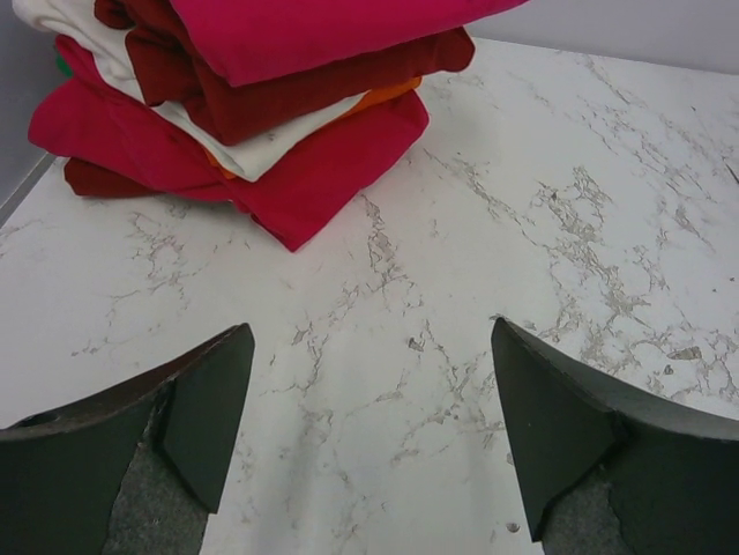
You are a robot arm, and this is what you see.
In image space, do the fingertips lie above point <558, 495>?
yes
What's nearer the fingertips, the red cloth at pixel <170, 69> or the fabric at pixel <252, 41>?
the fabric
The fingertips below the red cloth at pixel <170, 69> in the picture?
yes
